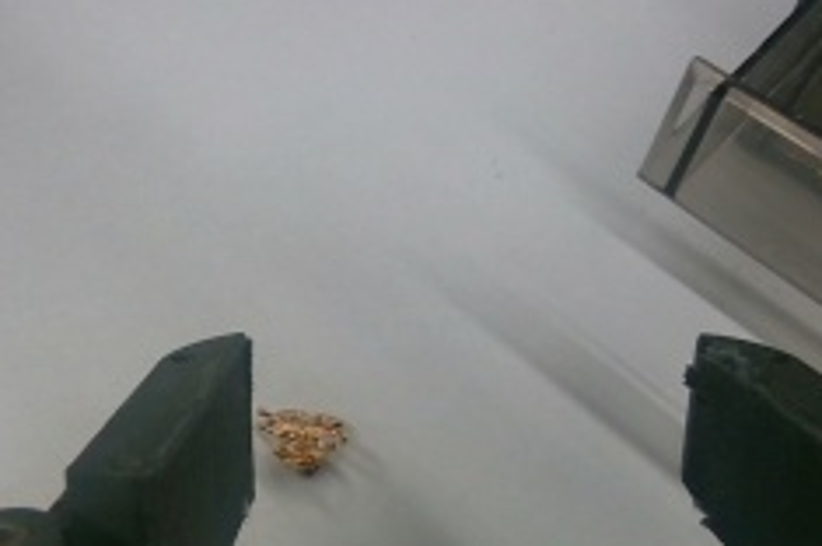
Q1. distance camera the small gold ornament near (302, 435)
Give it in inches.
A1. The depth of the small gold ornament near (302, 435) is 5.9 in.

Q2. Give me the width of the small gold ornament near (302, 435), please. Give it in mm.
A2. Width-wise, the small gold ornament near (302, 435) comes in at 15 mm.

